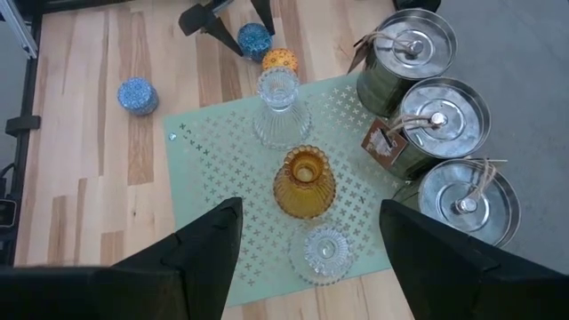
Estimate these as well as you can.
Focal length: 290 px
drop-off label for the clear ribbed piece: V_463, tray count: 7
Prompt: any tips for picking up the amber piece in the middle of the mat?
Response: Grip it gently and lift it straight up, since it looks like glass and could chip or tip over.

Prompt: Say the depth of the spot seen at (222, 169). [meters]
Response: 0.335 m

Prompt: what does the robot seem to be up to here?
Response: It looks like a tabletop pick-and-place job, with the gripper hovering over items on and around a patterned mat, though the exact goal isn't clear.

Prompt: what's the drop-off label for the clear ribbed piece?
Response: The drop-off label is V_463.

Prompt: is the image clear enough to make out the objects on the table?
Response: Yes, the light is fairly even and the tabletop items are clear enough to tell apart.

